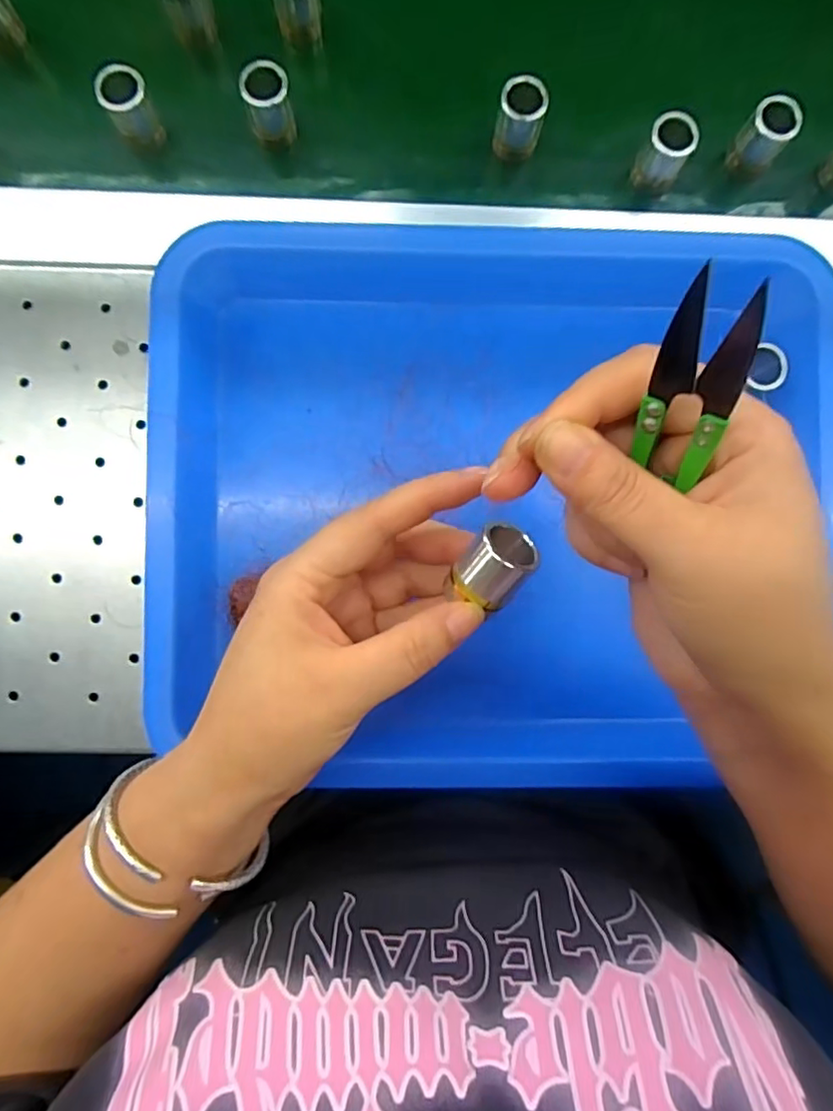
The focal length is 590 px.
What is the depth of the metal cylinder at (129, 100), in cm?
29.5
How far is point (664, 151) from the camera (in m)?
0.294
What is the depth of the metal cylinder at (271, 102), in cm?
29.7
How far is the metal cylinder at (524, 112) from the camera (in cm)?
30.1
